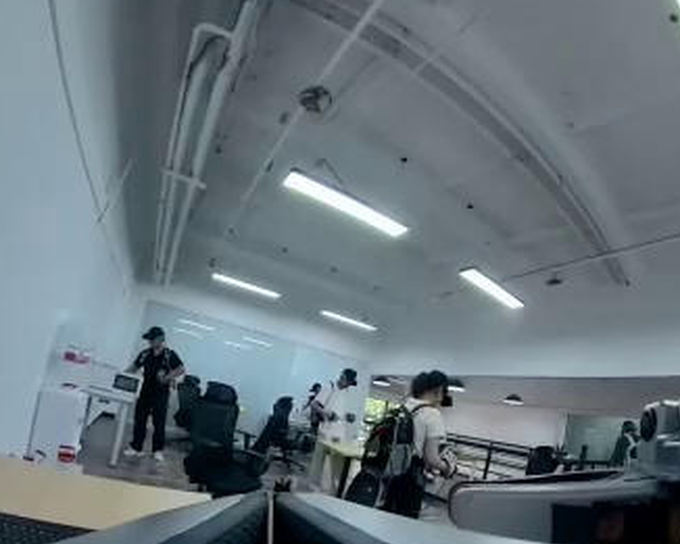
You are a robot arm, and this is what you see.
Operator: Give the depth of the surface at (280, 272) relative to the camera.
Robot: 5389 millimeters
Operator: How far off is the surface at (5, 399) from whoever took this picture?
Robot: 849 millimeters
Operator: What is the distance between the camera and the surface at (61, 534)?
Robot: 305 millimeters
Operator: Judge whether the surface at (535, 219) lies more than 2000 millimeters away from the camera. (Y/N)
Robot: Y
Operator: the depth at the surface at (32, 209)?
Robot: 915 millimeters
